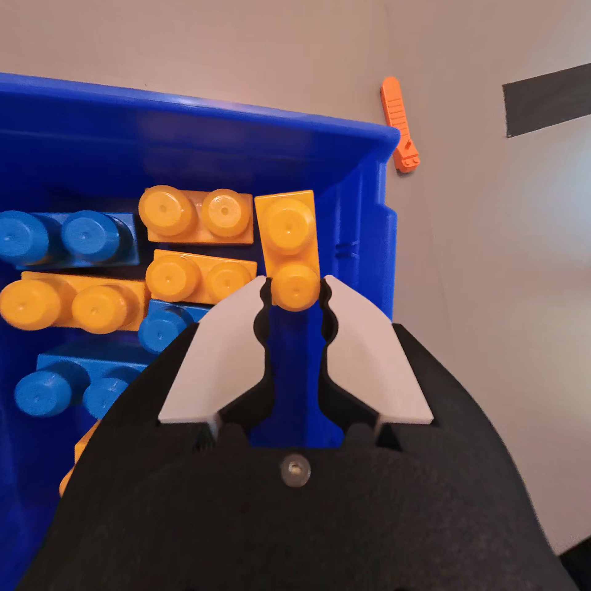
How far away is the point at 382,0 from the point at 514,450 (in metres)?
0.473

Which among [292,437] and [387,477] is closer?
[387,477]

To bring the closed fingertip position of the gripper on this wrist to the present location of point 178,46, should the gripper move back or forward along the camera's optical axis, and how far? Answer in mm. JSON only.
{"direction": "forward", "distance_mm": 30}

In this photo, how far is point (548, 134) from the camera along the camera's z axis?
0.830ft

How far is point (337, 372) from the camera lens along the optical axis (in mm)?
75

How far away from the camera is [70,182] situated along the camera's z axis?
0.146m

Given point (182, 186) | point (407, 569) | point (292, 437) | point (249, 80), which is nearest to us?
point (407, 569)

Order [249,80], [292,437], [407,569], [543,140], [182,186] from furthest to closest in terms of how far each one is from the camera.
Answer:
[543,140]
[292,437]
[249,80]
[182,186]
[407,569]

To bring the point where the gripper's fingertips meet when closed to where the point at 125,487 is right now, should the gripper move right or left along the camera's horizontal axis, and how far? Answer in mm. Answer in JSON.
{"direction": "left", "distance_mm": 35}

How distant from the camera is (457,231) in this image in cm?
24.4

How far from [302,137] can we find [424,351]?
99 mm

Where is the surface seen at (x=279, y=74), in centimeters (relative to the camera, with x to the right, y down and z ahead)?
(-1.2, -17.0, 19.0)

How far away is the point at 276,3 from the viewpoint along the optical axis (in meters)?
0.183

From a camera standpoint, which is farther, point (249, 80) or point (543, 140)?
point (543, 140)

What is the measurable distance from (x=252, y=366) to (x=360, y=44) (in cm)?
26.4

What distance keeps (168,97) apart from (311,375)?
200 millimetres

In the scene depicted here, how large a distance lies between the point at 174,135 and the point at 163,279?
0.070 meters

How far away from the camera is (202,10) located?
0.174m

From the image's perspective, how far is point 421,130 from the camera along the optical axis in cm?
22.3

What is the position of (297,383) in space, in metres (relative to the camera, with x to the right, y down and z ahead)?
(0.002, 0.079, 0.223)

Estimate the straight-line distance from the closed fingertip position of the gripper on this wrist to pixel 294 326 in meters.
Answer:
0.079

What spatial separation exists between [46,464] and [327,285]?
217 millimetres

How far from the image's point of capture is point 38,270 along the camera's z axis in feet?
0.471

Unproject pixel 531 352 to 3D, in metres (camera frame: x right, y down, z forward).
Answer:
(0.268, 0.065, 0.282)

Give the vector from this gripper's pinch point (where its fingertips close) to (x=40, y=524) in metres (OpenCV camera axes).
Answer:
(-0.163, 0.155, 0.014)

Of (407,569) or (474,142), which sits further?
(474,142)

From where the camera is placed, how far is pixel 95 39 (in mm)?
164
